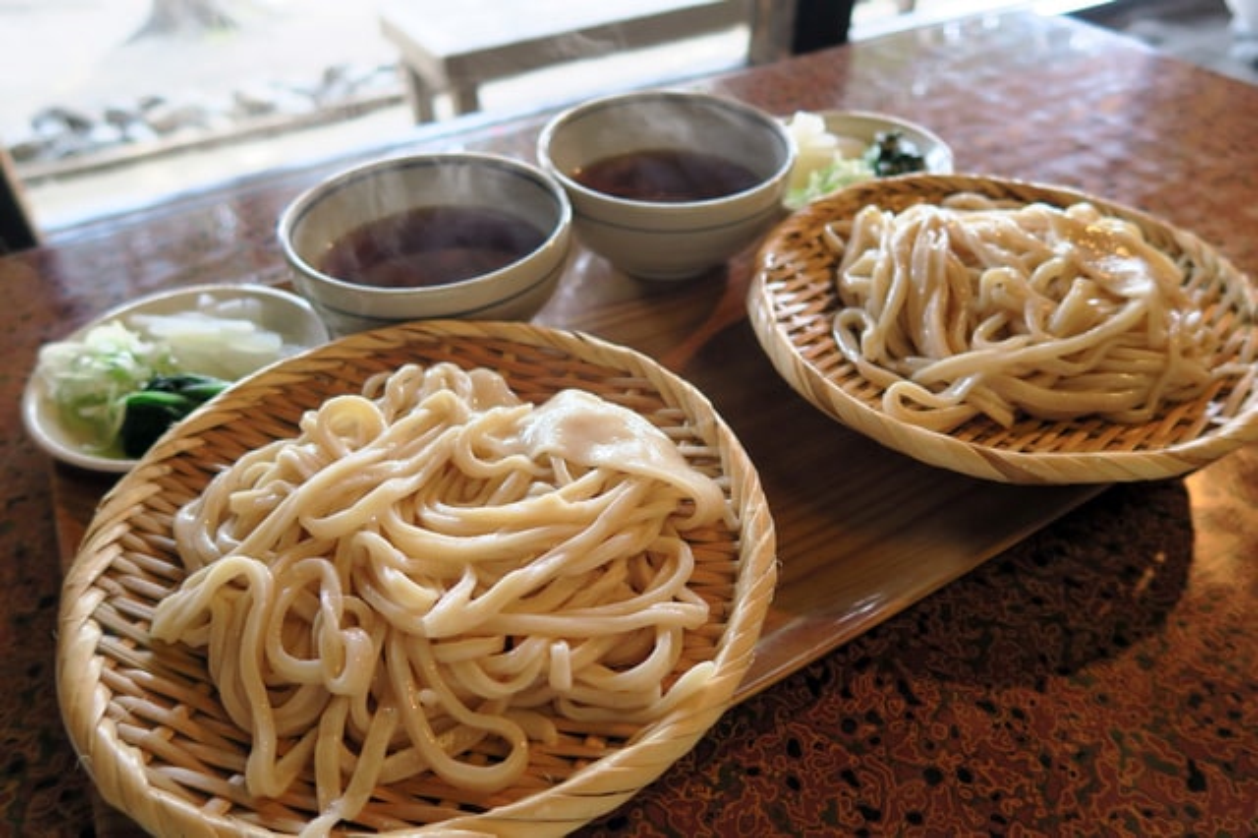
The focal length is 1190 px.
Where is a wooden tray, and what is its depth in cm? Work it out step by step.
Pixel: (806, 478)
Opposite edges: (59, 471), (1082, 502)
Size in pixels = √((1082 - 59)² + (502 - 471)²) = 1023 px
Physical size ≈ 38.2 cm
Distance = focal length × physical size / size in pixels = 1190 × 38.2 / 1023 = 44.4 cm
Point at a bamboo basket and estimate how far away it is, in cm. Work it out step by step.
Pixel: (175, 693)
Opposite edges: (57, 675), (765, 516)
Size in pixels = √((765 - 57)² + (675 - 516)²) = 726 px
Physical size ≈ 22.2 cm
Distance = focal length × physical size / size in pixels = 1190 × 22.2 / 726 = 36.4 cm
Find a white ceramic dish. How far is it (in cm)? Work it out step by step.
Pixel: (168, 301)
Opposite edges: (26, 431), (289, 294)
Size in pixels = √((289 - 26)² + (431 - 294)²) = 297 px
Physical size ≈ 12.8 cm
Distance = focal length × physical size / size in pixels = 1190 × 12.8 / 297 = 51.3 cm
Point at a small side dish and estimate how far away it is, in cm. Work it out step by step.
Pixel: (156, 368)
Opposite edges: (26, 427), (301, 301)
Size in pixels = √((301 - 26)² + (427 - 301)²) = 302 px
Physical size ≈ 12.1 cm
Distance = focal length × physical size / size in pixels = 1190 × 12.1 / 302 = 47.7 cm
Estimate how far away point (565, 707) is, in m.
0.357
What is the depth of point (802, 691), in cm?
39.4
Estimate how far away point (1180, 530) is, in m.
0.442
